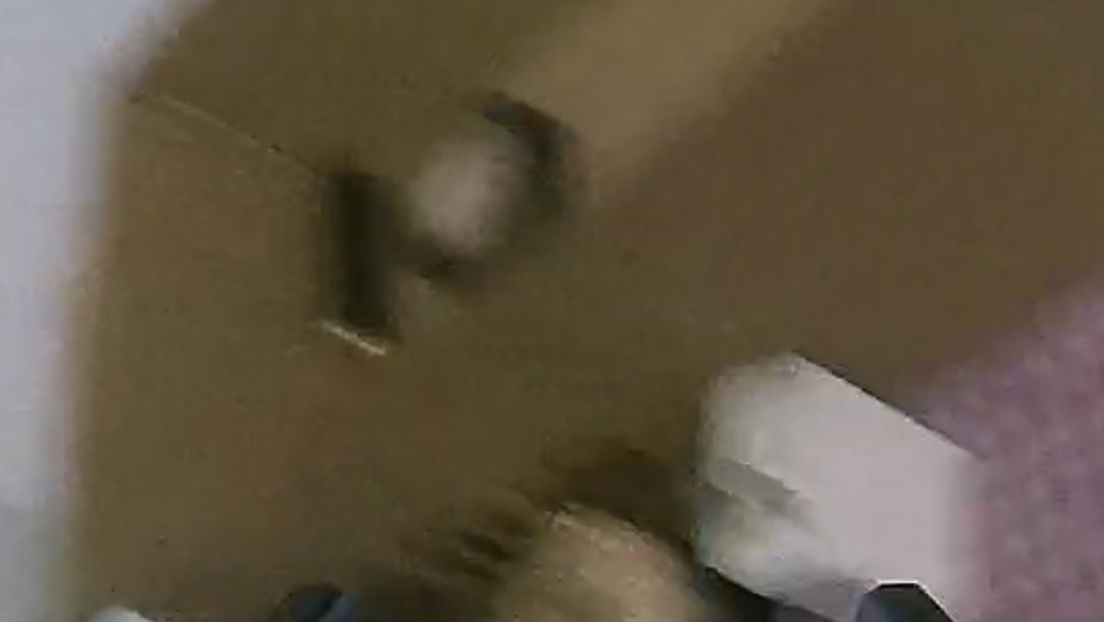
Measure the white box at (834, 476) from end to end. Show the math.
Real size ≈ 4.8 cm
Edge pixels: (834, 373), (834, 618)
Size in pixels = 618 - 373 = 245 px
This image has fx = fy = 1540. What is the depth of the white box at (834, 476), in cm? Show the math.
Distance = focal length * real size / size in pixels = 1540 * 4.8 / 245 = 30.2 cm
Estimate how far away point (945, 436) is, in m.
0.320
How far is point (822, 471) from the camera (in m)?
0.286
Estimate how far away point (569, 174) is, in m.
0.459
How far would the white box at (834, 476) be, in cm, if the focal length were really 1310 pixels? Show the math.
Distance = focal length * real size / size in pixels = 1310 * 4.8 / 245 = 25.7 cm
